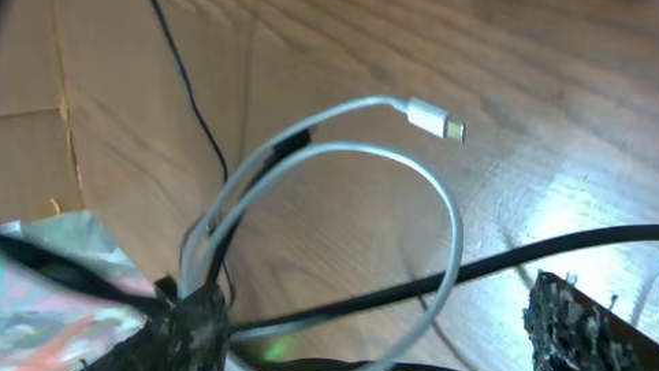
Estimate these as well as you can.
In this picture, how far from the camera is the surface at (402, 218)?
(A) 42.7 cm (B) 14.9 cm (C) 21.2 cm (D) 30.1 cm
(D)

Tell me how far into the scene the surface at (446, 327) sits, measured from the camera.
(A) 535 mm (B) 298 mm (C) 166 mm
(B)

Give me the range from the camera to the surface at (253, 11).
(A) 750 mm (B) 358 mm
(B)

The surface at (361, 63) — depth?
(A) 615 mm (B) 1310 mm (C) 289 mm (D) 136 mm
(C)

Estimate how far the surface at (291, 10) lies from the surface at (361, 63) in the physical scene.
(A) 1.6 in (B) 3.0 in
(B)

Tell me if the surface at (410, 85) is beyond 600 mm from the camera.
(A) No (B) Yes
(A)

